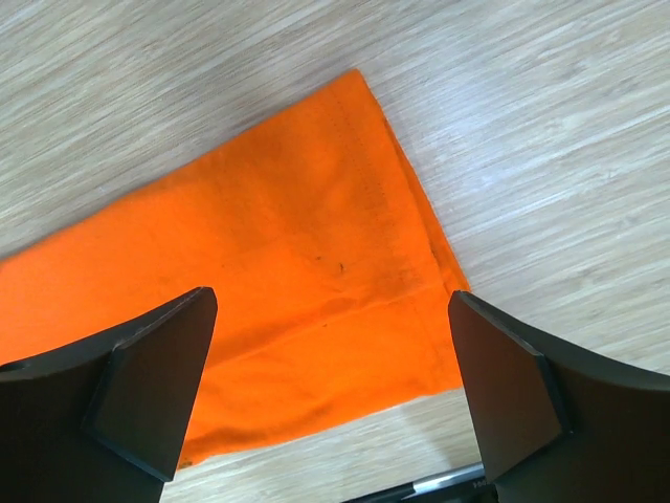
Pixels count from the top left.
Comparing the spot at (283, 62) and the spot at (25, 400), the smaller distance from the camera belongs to the spot at (25, 400).
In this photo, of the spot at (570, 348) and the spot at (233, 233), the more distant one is the spot at (233, 233).
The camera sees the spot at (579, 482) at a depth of 73 millimeters.
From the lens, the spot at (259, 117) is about 200 millimeters away.
